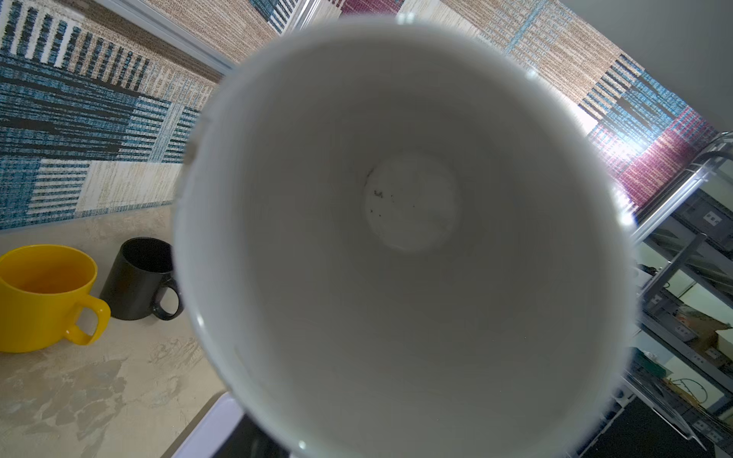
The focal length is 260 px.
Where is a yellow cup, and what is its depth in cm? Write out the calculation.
Location: (52, 272)
Edges: (55, 245), (55, 342)
Apparent size = 342 - 245 = 97 px
Actual size ≈ 11.3 cm
Depth = focal length × actual size / apparent size = 260 × 11.3 / 97 = 30.3 cm
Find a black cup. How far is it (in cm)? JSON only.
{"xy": [141, 274], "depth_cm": 37.0}
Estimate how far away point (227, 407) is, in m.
0.390
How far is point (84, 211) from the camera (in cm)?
51.5
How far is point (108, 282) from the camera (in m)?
0.380
